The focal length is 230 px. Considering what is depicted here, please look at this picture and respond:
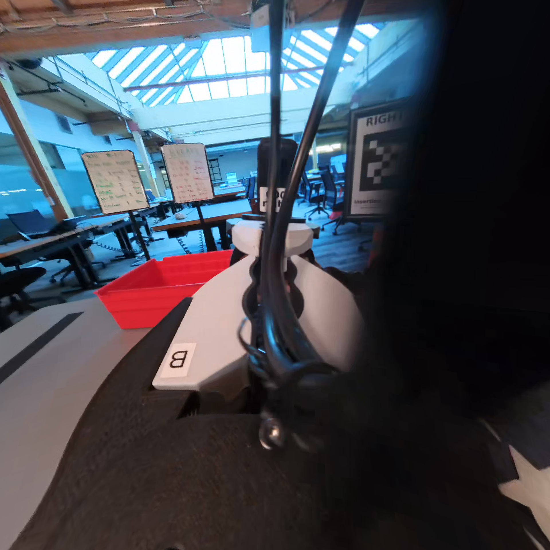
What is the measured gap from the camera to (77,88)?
4.367 meters

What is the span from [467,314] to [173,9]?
4.733 meters

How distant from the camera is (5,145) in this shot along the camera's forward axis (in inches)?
169.28

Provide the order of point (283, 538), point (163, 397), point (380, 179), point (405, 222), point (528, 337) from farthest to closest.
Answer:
point (380, 179) → point (528, 337) → point (405, 222) → point (163, 397) → point (283, 538)

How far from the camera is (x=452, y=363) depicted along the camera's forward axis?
19.8cm

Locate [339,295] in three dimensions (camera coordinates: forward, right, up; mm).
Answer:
(95, 26, -8)

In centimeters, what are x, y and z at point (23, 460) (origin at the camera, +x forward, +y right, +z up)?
(27.7, -30.3, -22.3)

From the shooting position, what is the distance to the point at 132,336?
495 millimetres

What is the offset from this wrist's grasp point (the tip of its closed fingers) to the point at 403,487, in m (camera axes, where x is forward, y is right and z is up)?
(-0.102, 0.024, -0.048)

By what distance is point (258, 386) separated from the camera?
0.248 feet

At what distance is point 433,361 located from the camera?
68 millimetres

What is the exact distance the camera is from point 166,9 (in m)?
2.991

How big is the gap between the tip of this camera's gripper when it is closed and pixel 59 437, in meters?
0.388

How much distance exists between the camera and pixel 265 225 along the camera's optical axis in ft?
0.371

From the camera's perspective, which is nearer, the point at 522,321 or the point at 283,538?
the point at 283,538

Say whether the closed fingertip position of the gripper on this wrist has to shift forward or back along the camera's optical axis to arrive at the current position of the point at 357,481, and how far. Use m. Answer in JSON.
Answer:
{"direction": "back", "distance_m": 0.101}

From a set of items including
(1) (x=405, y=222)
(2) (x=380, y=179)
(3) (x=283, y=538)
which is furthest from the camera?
(2) (x=380, y=179)

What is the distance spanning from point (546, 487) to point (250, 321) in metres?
0.205

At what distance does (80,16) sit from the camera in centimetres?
290.2

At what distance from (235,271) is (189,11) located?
464.4 cm

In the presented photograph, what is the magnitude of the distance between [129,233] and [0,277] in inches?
97.12

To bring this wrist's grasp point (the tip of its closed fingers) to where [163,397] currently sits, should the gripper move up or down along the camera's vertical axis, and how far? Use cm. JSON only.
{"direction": "down", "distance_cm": 4.2}

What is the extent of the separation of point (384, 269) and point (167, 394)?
227mm

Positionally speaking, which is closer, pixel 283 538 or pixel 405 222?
pixel 283 538

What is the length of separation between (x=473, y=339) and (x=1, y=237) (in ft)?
20.803

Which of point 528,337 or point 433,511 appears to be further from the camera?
point 528,337

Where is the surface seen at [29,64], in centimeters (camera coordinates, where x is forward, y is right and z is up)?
(332.1, -353.1, 302.4)
